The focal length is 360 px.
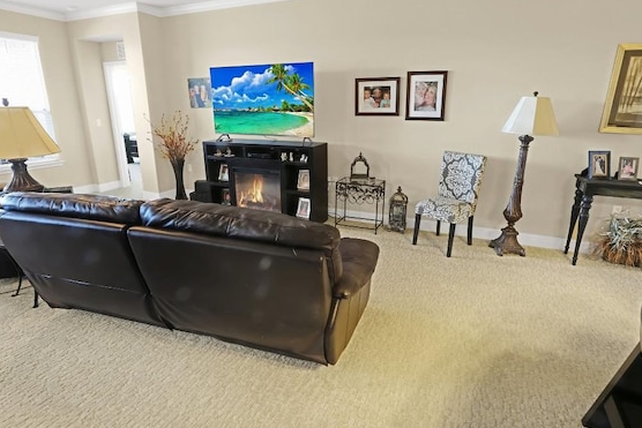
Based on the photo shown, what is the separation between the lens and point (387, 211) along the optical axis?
4.27 m

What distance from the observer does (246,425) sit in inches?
64.7

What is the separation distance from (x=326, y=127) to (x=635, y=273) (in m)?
3.29

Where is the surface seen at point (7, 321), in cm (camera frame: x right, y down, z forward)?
(-207, 71, 244)

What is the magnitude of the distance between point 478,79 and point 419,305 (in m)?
2.32

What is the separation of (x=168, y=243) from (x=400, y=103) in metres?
2.97

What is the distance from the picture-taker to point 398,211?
3.99m

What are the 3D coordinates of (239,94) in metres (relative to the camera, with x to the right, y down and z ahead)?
(-0.98, -1.45, 4.35)

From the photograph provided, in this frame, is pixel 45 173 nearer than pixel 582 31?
No

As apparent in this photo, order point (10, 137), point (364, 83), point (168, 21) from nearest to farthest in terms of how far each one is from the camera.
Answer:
point (10, 137) → point (364, 83) → point (168, 21)

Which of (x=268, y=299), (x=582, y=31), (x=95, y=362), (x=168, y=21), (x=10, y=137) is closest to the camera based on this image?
(x=268, y=299)

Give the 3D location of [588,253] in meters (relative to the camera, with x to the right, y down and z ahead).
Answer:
(2.59, 0.38, 3.44)

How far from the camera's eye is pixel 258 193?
437 cm

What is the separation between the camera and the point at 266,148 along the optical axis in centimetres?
421

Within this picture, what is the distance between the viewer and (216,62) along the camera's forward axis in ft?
15.3

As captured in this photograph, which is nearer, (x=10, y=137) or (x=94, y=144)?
(x=10, y=137)

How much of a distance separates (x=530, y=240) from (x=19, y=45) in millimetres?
6607

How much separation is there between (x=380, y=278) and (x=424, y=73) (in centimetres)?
216

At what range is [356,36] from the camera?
385 centimetres

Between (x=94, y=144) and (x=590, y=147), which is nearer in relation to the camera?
(x=590, y=147)

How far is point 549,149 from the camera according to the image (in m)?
3.38

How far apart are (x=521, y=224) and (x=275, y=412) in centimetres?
313

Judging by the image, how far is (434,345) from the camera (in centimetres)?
216
